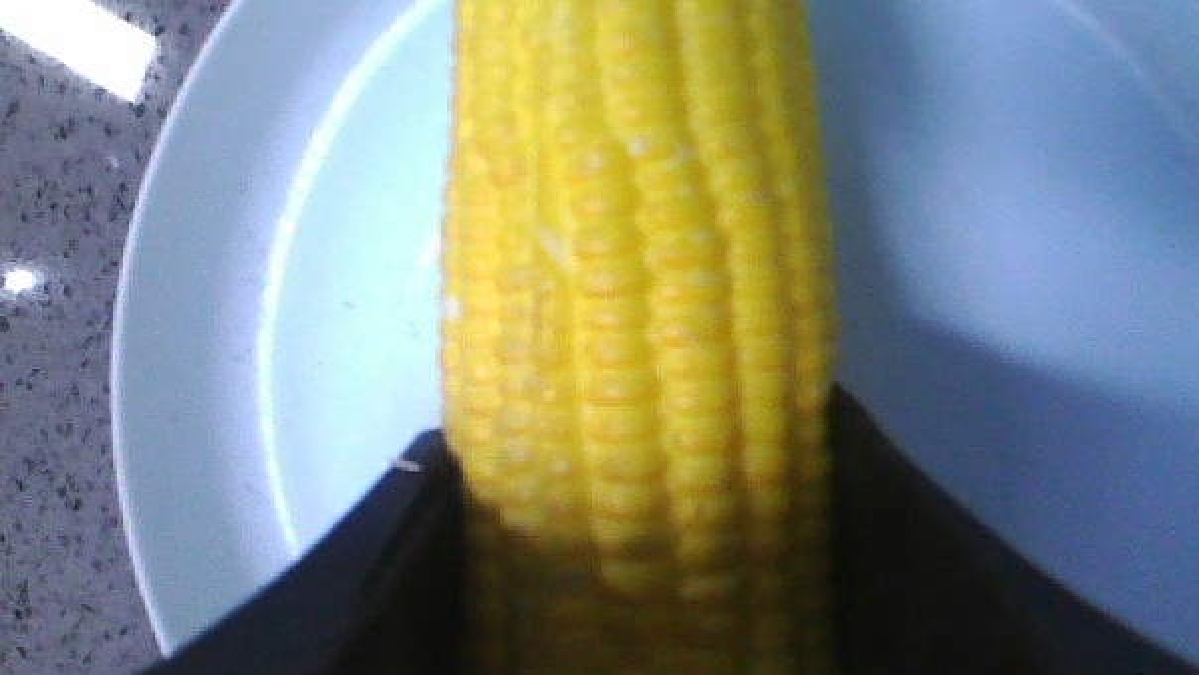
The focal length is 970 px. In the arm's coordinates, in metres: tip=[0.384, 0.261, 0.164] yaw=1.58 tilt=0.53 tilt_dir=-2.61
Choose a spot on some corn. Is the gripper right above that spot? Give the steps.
Corn: at (638, 328)
Spot straight below the gripper: (654, 499)
Gap right in the picture ≈ 0.002 m
Gap up in the picture ≈ 0.020 m
Picture right, in the arm's axes = (cos(yaw), sin(yaw)) = (cos(1.58), sin(1.58)) = (-0.009, 1.000)
Picture up, in the arm's axes = (-sin(yaw), cos(yaw)) = (-1.000, -0.009)
Move = gap right · picture right + gap up · picture up = 0.002 · (-0.009, 1.000) + 0.020 · (-1.000, -0.009) = (-0.020, 0.002) m
New position = tip + move = (0.384, 0.261) + (-0.020, 0.002) = (0.364, 0.263) m
Distance to move = √((-0.020)² + 0.002²) = 0.02010 m
Lined up (within 0.02 m)? 0.02010 ≥ 0.02, so no
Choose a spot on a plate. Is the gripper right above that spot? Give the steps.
Plate: at (1043, 30)
Spot straight below the gripper: (654, 499)
Gap right in the picture ≈ 0.049 m
Gap up in the picture ≈ 0.061 m
Picture right, in the arm's axes = (cos(yaw), sin(yaw)) = (cos(1.58), sin(1.58)) = (-0.009, 1.000)
Picture up, in the arm's axes = (-sin(yaw), cos(yaw)) = (-1.000, -0.009)
Move = gap right · picture right + gap up · picture up = 0.049 · (-0.009, 1.000) + 0.061 · (-1.000, -0.009) = (-0.061, 0.048) m
New position = tip + move = (0.384, 0.261) + (-0.061, 0.048) = (0.323, 0.309) m
Distance to move = √((-0.061)² + 0.048²) = 0.078 m
Lined up (within 0.02 m)? 0.078 ≥ 0.02, so no
